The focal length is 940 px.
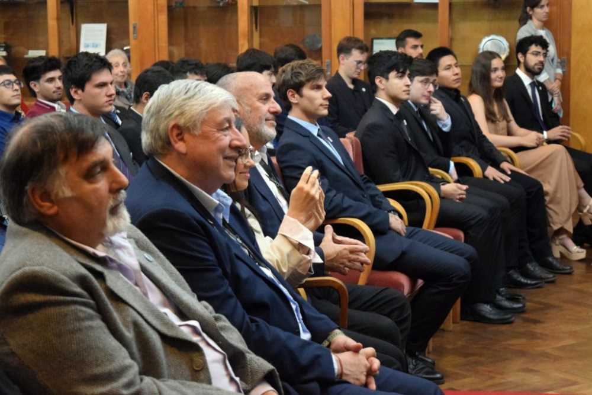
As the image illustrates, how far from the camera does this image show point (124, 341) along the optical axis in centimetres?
181

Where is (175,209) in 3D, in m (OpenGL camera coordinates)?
(-0.31, -0.03, -2.41)

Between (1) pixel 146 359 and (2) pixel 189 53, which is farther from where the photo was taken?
(2) pixel 189 53

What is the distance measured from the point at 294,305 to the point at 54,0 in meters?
6.35

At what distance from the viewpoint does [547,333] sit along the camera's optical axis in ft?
15.7

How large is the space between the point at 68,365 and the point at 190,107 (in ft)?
3.44

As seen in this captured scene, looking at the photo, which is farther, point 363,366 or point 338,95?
point 338,95

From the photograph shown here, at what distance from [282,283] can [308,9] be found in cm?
563

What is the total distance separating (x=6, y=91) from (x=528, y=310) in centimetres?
315

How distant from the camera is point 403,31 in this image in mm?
7777

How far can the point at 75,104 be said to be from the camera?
5.18 metres

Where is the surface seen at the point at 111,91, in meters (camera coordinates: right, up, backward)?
(-1.03, 0.59, -5.22)

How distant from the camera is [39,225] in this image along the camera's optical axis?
1829 mm

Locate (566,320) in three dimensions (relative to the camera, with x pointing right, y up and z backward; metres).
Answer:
(1.44, -0.66, -5.02)

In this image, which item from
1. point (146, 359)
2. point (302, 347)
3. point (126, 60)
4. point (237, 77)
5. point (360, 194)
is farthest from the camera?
point (126, 60)

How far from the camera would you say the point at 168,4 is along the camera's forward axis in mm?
8336

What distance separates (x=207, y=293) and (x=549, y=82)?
5626 millimetres

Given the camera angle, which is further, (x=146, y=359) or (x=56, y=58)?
(x=56, y=58)

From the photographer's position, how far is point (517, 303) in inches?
209

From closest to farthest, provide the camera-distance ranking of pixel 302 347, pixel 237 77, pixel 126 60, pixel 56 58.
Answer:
pixel 302 347, pixel 237 77, pixel 56 58, pixel 126 60

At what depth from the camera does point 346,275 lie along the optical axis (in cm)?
398

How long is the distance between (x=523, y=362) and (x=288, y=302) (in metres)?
1.97

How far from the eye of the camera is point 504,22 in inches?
311
